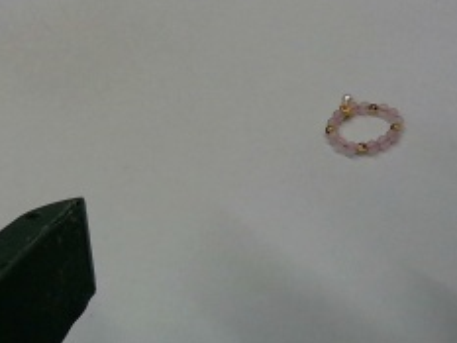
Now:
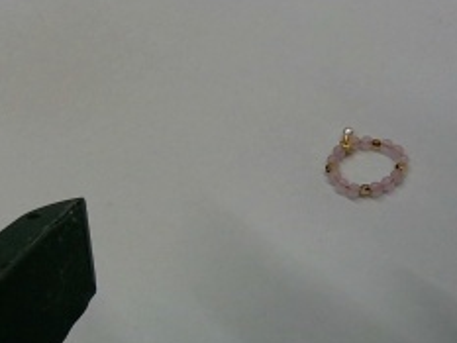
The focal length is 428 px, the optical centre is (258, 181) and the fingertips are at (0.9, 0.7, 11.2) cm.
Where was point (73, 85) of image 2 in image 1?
[93, 68]
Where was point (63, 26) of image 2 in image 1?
[85, 17]
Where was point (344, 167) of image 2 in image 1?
[342, 129]
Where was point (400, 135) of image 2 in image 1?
[395, 100]
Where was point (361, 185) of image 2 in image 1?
[358, 143]
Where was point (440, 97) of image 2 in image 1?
[435, 66]
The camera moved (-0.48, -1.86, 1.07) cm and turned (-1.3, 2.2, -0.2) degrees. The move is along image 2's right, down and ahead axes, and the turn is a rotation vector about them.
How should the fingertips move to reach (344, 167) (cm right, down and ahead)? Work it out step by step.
In image 1: (342, 129)
Lens distortion: small
Corrected for the turn = (342, 129) rotated by (1.3, -2.2, 0.2) degrees = (325, 120)
Shift in y = 120 - 167 = -47 px
Pixels from centre = 120 - 181 = -61 px
Depth = (focal length * move down - pixels from centre * move ahead) / shift = (428 * (-1.86) - (-61) * 1.07) / (-47) = (-796.08 - (-65.27)) / (-47) = -730.81 / (-47) = 15.5 cm
Right of the camera = (x - centre x) * depth / focal length = (344 - 258) * 15.5 / 428 = 3.1 cm
Down from the camera = (y - centre y) * depth / focal length = (167 - 181) * 15.5 / 428 = -0.5 cm
Offset = (right, down, depth) - fingertips = (3.1, -0.5, 15.5) - (0.9, 0.7, 11.2) = (2.2, -1.2, 4.3) cm
Between the fingers? no
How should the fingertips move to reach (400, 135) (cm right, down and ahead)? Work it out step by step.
In image 1: (395, 100)
Lens distortion: small
Corrected for the turn = (395, 100) rotated by (1.3, -2.2, 0.2) degrees = (378, 91)
Shift in y = 91 - 135 = -44 px
Pixels from centre = 91 - 181 = -90 px
Depth = (focal length * move down - pixels from centre * move ahead) / shift = (428 * (-1.86) - (-90) * 1.07) / (-44) = (-796.08 - (-96.3)) / (-44) = -699.78 / (-44) = 15.9 cm
Right of the camera = (x - centre x) * depth / focal length = (400 - 258) * 15.9 / 428 = 5.3 cm
Down from the camera = (y - centre y) * depth / focal length = (135 - 181) * 15.9 / 428 = -1.7 cm
Offset = (right, down, depth) - fingertips = (5.3, -1.7, 15.9) - (0.9, 0.7, 11.2) = (4.4, -2.4, 4.7) cm
Between the fingers? no
